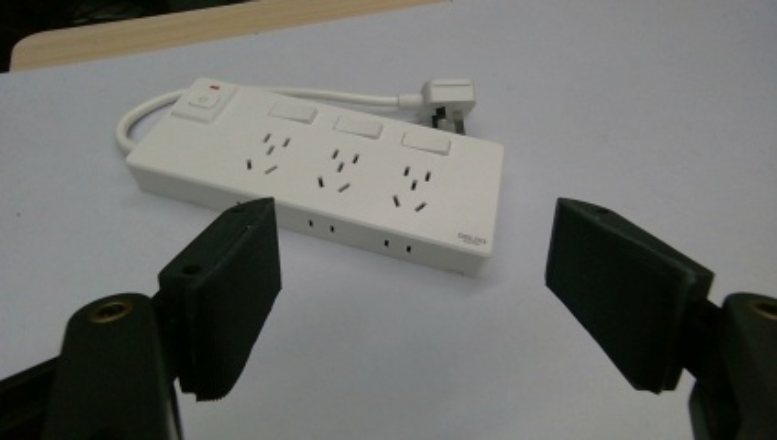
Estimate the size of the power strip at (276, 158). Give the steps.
Physical span ≈ 21.4 cm
Opposite edges: (152, 127), (495, 213)
Span in pixels = √((495 − 152)² + (213 − 127)²) = 354 px
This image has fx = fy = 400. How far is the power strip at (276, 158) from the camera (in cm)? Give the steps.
Distance from the camera = focal length × physical span ÷ span in pixels = 400 × 21.4 ÷ 354 = 24.2 cm
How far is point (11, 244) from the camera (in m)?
0.22
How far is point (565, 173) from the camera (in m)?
0.28
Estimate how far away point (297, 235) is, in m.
0.23
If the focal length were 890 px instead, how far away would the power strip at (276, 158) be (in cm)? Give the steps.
Distance from the camera = focal length × physical span ÷ span in pixels = 890 × 21.4 ÷ 354 = 53.8 cm
